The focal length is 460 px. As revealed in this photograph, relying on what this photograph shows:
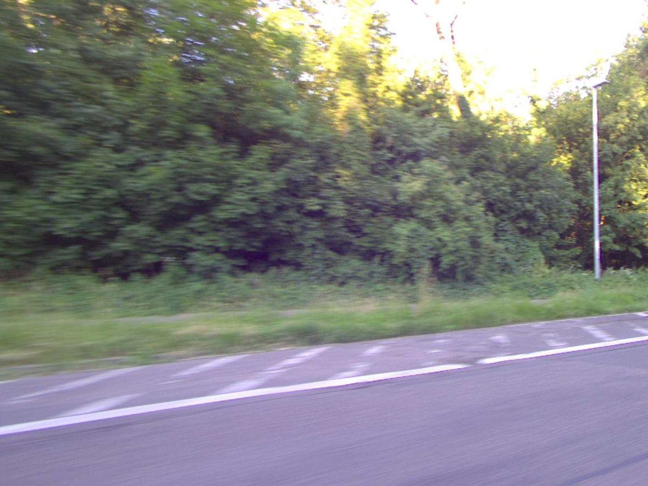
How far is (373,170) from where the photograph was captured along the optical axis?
657 inches

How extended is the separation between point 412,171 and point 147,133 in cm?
864

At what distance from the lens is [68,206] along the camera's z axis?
36.8ft

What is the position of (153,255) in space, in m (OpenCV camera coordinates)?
(-4.23, 0.31, 12.18)

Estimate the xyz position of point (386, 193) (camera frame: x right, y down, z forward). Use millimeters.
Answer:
(2031, -1548, 14862)

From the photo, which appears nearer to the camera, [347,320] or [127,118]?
[347,320]

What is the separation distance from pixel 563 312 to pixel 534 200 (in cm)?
860

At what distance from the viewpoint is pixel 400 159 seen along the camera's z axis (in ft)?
53.8

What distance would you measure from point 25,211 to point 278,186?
19.5 ft

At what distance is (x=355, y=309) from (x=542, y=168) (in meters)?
17.0

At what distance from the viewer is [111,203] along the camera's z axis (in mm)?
11913

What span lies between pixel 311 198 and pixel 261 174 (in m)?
1.53

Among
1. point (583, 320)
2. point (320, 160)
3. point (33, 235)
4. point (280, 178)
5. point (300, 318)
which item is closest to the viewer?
point (300, 318)

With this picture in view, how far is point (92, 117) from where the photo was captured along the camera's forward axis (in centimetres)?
1259

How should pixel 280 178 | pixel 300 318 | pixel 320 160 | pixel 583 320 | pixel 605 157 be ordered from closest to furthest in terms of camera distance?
pixel 300 318 → pixel 583 320 → pixel 280 178 → pixel 320 160 → pixel 605 157

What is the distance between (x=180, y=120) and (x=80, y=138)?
2346 mm

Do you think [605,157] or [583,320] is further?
[605,157]

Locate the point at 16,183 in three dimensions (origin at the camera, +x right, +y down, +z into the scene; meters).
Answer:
(-7.24, -1.35, 11.84)

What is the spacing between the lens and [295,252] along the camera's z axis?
45.9ft

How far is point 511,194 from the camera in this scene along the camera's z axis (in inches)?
779

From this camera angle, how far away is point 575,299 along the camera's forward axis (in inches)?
473

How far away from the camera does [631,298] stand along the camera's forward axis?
12876 millimetres
